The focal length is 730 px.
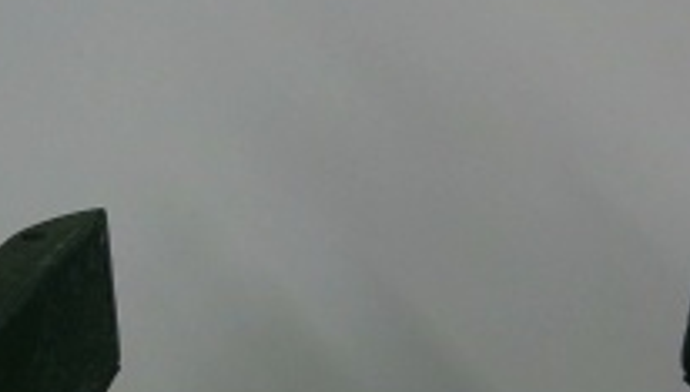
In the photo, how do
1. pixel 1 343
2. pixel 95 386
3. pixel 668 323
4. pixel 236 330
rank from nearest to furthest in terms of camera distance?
pixel 1 343 < pixel 95 386 < pixel 236 330 < pixel 668 323

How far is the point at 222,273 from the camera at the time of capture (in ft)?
0.44

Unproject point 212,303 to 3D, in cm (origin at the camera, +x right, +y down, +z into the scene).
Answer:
(-2.4, 2.0, 13.2)

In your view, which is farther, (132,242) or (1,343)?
(132,242)

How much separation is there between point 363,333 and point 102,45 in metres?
0.08

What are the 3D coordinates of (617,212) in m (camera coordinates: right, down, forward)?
(0.061, 0.004, 0.163)

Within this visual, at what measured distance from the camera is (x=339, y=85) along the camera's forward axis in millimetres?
162

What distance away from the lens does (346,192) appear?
149mm

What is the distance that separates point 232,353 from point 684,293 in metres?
0.10

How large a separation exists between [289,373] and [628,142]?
9.9 cm

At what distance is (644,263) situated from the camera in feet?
0.52

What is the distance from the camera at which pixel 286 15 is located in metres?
0.17

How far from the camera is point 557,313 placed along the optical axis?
0.484ft

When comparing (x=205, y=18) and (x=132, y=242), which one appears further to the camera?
(x=205, y=18)

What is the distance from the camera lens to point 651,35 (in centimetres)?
19.3

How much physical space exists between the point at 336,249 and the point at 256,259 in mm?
16

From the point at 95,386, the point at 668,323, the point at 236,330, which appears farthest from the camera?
the point at 668,323

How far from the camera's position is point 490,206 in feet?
0.51

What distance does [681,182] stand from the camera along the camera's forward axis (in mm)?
171

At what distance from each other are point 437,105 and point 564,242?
0.04 metres

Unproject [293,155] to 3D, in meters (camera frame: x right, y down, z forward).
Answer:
(-0.011, -0.008, 0.151)

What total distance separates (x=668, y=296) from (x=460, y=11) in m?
0.08
